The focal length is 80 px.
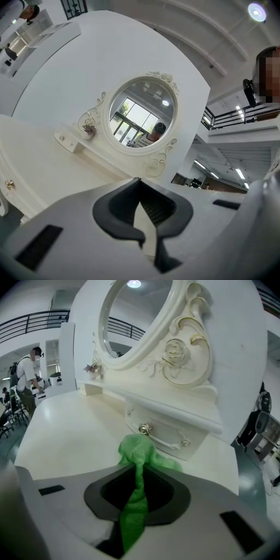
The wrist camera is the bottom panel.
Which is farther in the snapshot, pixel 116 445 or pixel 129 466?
pixel 116 445

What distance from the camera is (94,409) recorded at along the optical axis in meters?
0.28

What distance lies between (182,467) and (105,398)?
42.1 centimetres

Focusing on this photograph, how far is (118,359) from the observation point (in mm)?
294

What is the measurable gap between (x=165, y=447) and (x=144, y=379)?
224mm

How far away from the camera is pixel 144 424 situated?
0.14 metres

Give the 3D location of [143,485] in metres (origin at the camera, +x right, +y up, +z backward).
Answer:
(0.005, -0.088, -0.092)

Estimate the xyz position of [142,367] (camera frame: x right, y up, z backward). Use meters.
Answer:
(0.010, 0.172, -0.247)

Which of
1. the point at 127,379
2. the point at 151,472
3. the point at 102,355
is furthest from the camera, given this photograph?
the point at 102,355

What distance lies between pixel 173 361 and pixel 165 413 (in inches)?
6.25

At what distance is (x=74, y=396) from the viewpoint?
0.43 meters

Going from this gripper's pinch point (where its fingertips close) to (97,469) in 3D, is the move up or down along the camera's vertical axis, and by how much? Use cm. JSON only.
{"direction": "down", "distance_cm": 2.1}

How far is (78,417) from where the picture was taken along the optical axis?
23.4 cm

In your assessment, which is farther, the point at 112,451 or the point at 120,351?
the point at 120,351

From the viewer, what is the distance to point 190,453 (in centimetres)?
11.5

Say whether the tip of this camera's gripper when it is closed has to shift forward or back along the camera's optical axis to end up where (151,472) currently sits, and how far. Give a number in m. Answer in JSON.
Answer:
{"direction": "back", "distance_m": 0.024}

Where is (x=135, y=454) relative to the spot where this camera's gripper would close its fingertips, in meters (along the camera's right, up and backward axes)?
(0.000, 0.009, -0.002)

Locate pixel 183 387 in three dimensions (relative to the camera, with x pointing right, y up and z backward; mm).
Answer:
(107, 81, -184)

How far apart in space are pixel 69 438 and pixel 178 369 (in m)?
0.31

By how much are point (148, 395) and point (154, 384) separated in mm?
132

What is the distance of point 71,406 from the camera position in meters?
0.31

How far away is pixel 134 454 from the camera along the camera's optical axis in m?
0.11

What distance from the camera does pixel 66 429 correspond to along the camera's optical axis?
0.18m

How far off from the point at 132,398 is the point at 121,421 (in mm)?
110

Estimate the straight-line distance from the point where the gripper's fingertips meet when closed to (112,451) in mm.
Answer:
59

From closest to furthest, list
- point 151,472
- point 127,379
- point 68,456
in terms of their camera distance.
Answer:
1. point 151,472
2. point 68,456
3. point 127,379

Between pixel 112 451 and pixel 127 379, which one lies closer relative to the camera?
pixel 112 451
